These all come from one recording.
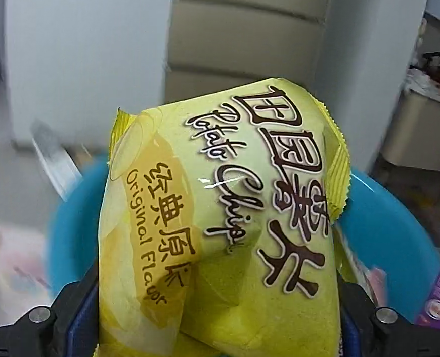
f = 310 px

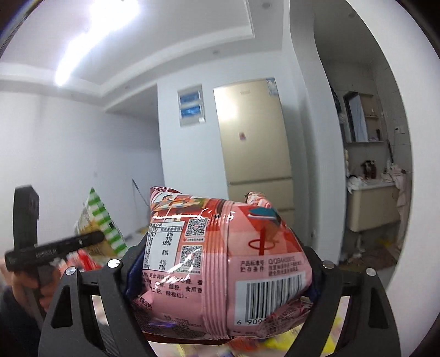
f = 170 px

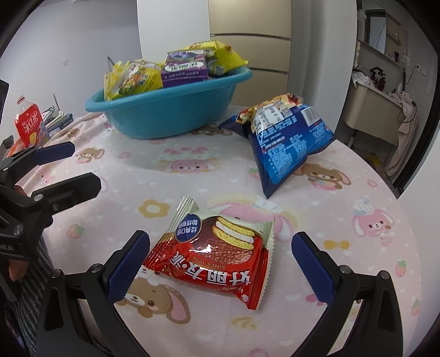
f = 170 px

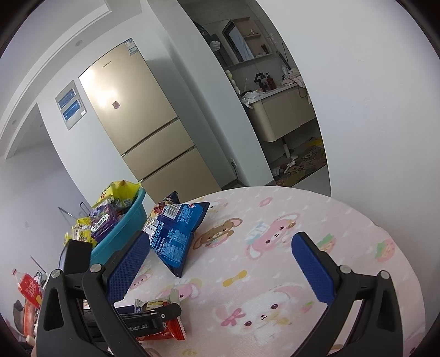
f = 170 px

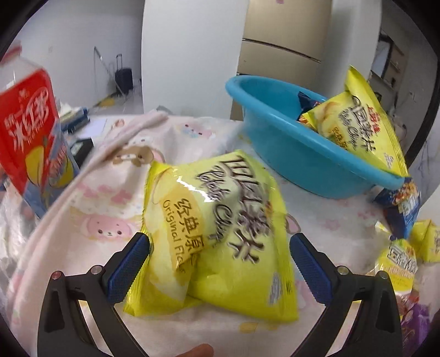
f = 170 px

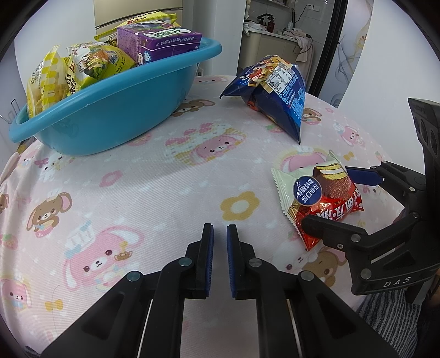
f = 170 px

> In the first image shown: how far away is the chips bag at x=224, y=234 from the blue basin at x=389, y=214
0.30 m.
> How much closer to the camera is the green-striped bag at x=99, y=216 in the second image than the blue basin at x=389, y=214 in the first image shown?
0.12 m.
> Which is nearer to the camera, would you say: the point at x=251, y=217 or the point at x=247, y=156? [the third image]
The point at x=251, y=217.
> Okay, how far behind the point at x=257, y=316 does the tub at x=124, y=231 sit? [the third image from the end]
0.18 m.
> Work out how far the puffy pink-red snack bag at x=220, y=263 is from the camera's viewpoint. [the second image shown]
0.07 m.
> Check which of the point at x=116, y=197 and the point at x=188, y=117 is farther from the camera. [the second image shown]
The point at x=116, y=197.
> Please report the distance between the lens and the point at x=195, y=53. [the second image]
1.52 m.
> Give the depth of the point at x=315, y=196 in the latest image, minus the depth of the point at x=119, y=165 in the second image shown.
-2.53 m.
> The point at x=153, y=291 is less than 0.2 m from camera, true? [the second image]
Yes.
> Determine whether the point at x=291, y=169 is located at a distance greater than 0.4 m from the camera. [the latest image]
No.
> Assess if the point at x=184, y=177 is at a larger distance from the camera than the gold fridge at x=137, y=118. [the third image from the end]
Yes.
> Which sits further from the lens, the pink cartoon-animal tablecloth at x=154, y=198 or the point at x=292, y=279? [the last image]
The pink cartoon-animal tablecloth at x=154, y=198.
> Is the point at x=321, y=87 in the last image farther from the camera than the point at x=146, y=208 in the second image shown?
No.
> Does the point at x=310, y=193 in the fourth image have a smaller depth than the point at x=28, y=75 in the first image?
Yes.
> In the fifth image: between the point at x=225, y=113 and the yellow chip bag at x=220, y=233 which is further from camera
The point at x=225, y=113.
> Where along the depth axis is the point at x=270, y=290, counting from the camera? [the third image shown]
0.12 m.
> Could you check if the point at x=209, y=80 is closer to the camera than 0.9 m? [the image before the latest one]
No.
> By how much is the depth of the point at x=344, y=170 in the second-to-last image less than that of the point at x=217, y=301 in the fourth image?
0.03 m.
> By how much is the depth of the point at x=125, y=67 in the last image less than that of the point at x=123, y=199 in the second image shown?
2.58 m.
